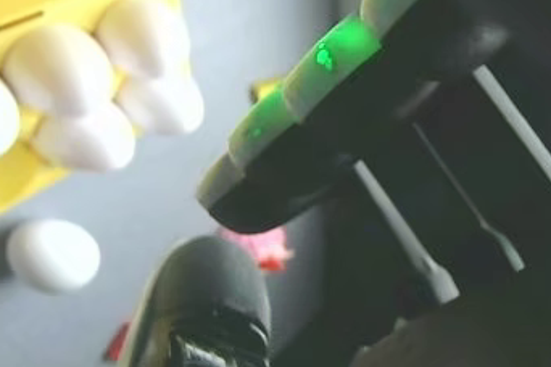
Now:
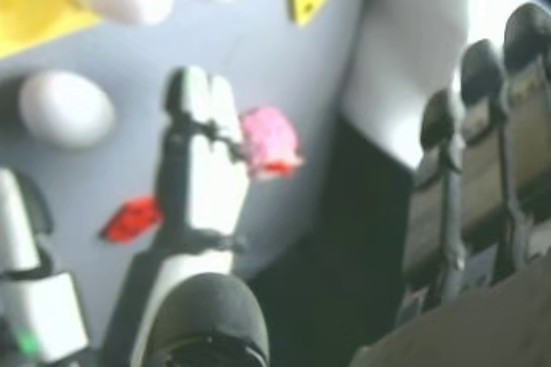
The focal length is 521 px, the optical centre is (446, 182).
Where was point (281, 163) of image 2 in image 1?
[272, 259]
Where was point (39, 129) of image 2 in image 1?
[29, 274]
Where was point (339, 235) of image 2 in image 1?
[345, 313]
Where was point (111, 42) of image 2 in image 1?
[89, 181]
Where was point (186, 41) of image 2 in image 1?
[160, 164]
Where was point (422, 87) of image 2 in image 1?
hidden
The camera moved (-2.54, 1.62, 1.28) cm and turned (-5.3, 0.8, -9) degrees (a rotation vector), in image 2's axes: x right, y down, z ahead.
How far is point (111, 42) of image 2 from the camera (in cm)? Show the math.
Same point in image 1: (89, 181)
Lens distortion: small
Corrected for the turn = (89, 181) rotated by (5.3, -0.8, 9) degrees = (83, 75)
Disparity in y = 75 - 42 = 33 px
Pixels from centre = 75 - 182 = -107 px
Depth = (focal length * move down - pixels from centre * move ahead) / disparity = (521 * 1.62 - (-107) * 1.28) / 33 = (844.02 - (-136.96)) / 33 = 980.98 / 33 = 29.7 cm
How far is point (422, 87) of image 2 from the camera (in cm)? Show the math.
Same point in image 1: hidden, so can't triangulate
Estimated depth: about 50.5 cm
